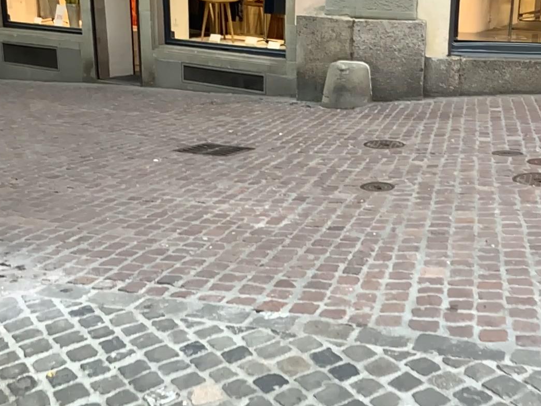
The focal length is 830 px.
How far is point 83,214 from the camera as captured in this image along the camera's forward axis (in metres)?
4.43

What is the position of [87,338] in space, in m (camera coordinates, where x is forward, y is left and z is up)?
(2.94, 0.63, -0.46)

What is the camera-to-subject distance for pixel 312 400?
248 centimetres

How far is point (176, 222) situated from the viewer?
13.9 ft

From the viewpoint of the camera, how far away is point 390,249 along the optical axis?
3.68 m

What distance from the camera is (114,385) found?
2.64m

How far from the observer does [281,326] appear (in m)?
2.95

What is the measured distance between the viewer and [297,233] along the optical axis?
3.96m

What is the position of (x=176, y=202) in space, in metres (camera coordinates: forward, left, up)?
(4.59, 0.51, 0.00)

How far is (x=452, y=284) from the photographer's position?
10.6ft

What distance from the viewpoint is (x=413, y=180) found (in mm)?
4888

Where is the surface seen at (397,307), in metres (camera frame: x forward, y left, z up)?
(3.06, -0.47, -0.39)
